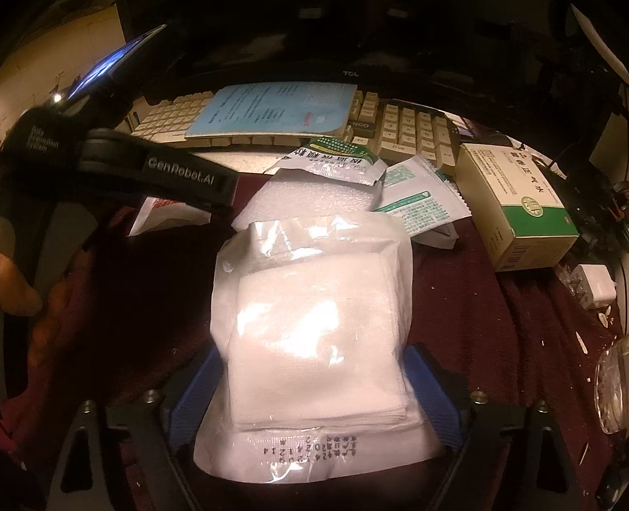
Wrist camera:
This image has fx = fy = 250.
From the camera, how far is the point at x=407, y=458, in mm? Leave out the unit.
78
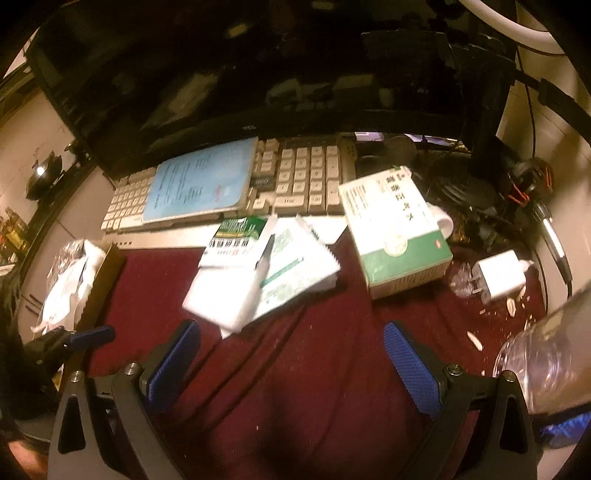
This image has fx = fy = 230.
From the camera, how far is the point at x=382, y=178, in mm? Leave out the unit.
189
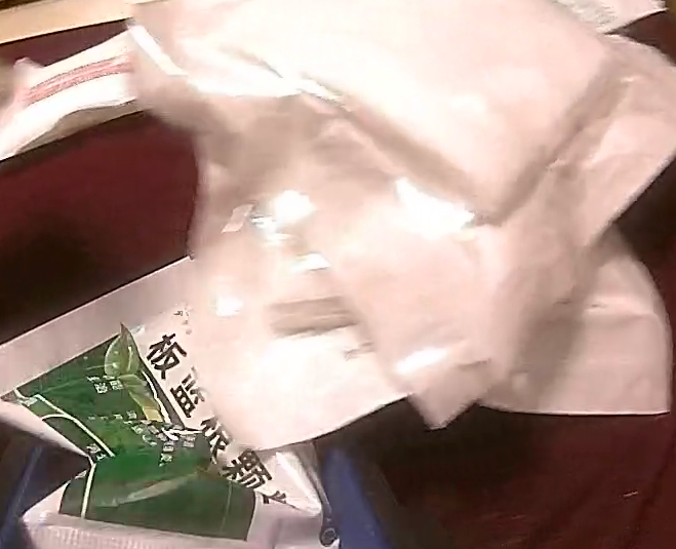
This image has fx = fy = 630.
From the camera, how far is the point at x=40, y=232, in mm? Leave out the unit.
206
